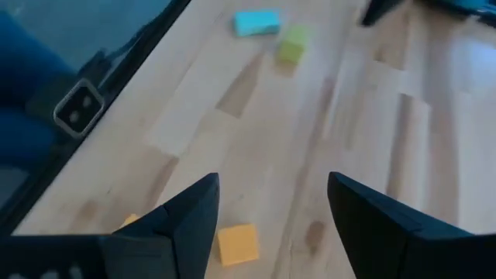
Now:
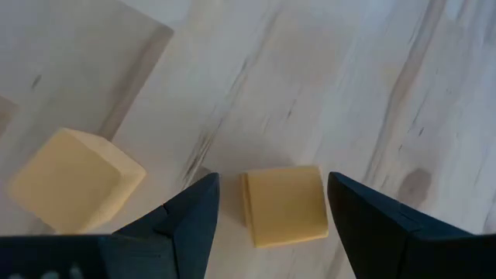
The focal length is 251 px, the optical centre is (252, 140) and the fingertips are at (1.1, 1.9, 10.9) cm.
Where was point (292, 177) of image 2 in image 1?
[240, 229]
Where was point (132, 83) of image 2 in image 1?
[158, 186]
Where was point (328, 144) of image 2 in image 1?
[264, 211]
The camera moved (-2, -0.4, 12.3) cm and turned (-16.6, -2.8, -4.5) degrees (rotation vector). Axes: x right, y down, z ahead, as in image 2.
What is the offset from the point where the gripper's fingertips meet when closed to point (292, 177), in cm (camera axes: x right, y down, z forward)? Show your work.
Same point in image 1: (240, 229)
Lens distortion: small
With the camera's turn undone = (240, 229) rotated by (16.6, 2.8, 4.5) degrees = (249, 152)
Disparity in x = 249 - 292 = -43 px
Pixels from centre = 249 - 252 = -3 px
Depth = (focal length · move right - pixels from centre · move ahead) / disparity = (251 · (-2) - (-3) · 12.3) / (-43) = (-502 - (-36.9)) / (-43) = -465.1 / (-43) = 10.8 cm
Right of the camera = (x - centre x) · depth / focal length = (292 - 252) · 10.8 / 251 = 1.7 cm
Down from the camera = (y - centre y) · depth / focal length = (177 - 140) · 10.8 / 251 = 1.6 cm
From the fingertips = (right, down, depth) - fingertips = (1.7, 1.6, 10.8) - (1.1, 1.9, 10.9) = (0.6, -0.3, -0.1) cm
Between the fingers? yes
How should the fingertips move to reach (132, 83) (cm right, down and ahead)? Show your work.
Same point in image 1: (158, 186)
Lens distortion: small
With the camera's turn undone = (158, 186) rotated by (16.6, 2.8, 4.5) degrees = (172, 106)
Disparity in x = 172 - 132 = 40 px
Pixels from centre = 172 - 252 = -80 px
Depth = (focal length · move right - pixels from centre · move ahead) / disparity = (251 · (-2) - (-80) · 12.3) / 40 = (-502 - (-984)) / 40 = 482 / 40 = 12.1 cm
Right of the camera = (x - centre x) · depth / focal length = (132 - 252) · 12.1 / 251 = -5.8 cm
Down from the camera = (y - centre y) · depth / focal length = (83 - 140) · 12.1 / 251 = -2.7 cm
From the fingertips = (right, down, depth) - fingertips = (-5.8, -2.7, 12.1) - (1.1, 1.9, 10.9) = (-6.9, -4.6, 1.2) cm
Between the fingers? no
